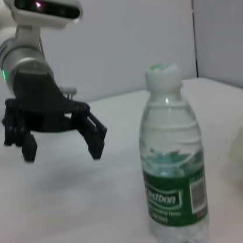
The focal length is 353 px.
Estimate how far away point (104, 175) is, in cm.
51.1
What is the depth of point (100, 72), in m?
0.889
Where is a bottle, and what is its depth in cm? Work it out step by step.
Location: (172, 161)
Endpoints: (140, 160), (203, 154)
Span in the image = √((203 - 140)² + (160 - 154)²) = 63 px
Actual span ≈ 5.7 cm
Depth = focal length · actual span / span in the image = 353 · 5.7 / 63 = 31.9 cm
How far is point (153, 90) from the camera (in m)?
0.312
